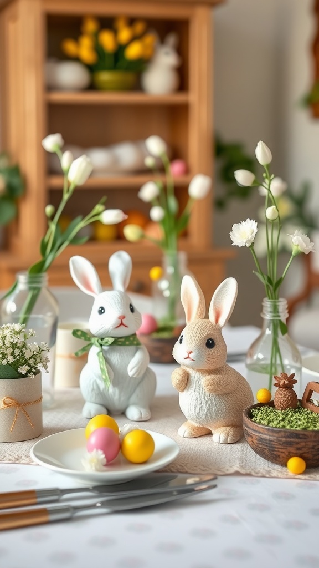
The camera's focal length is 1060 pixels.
The beige bunny figurine at (209,368): less than 0.6 m from camera? Return a boolean. Answer: False
I want to know how far the clear glass vase at (273,350) is from the camera. Round it. Answer: 1.4 m.
From the camera's point of view, is the white ceramic plate at (117,470) more than 0.7 m away? Return a boolean. Answer: True
need distance the clear glass vase at (273,350) to the white bunny figurine at (115,356)
Round it. Answer: 0.2 m.
How long would a straight line from the yellow tulip bouquet at (112,45) to the white ceramic plate at (117,470) be? Round it. Answer: 1.9 m.
